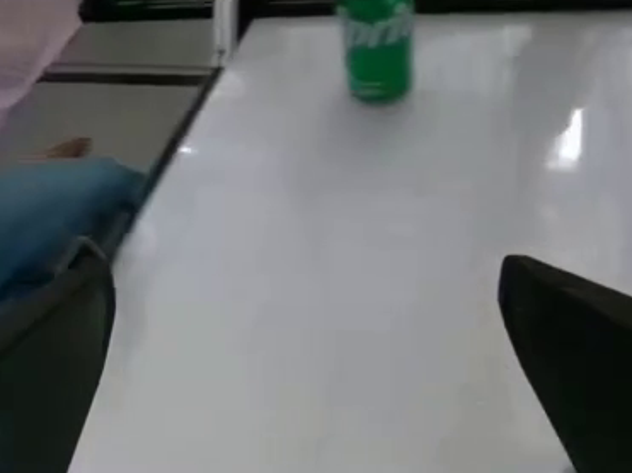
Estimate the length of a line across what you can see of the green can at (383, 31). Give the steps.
Physical size ≈ 6.2 cm
Edge pixels: (343, 31), (411, 31)
Size in the image = 411 − 343 = 68 px
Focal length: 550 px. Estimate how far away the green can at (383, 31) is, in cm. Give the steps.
Depth = focal length × physical size ÷ size in the image = 550 × 6.2 ÷ 68 = 50.1 cm
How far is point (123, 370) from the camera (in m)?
0.417
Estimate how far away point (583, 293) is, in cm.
8.6
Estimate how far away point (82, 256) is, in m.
0.455
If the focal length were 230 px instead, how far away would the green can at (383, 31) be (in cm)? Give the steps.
Depth = focal length × physical size ÷ size in the image = 230 × 6.2 ÷ 68 = 21.0 cm
